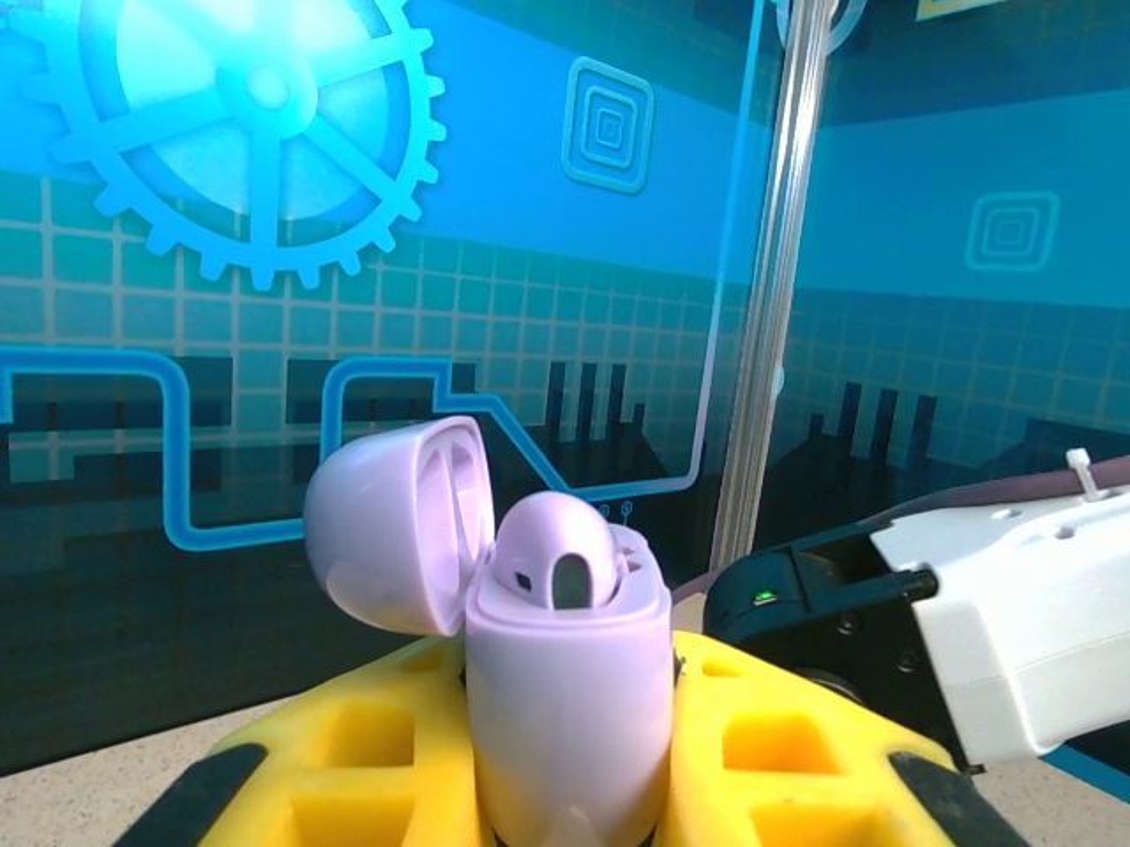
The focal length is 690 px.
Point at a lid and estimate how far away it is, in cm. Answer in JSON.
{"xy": [398, 516], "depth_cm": 6.6}
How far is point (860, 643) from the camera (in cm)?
17.7
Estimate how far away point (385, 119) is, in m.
0.56
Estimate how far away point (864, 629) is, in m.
0.18
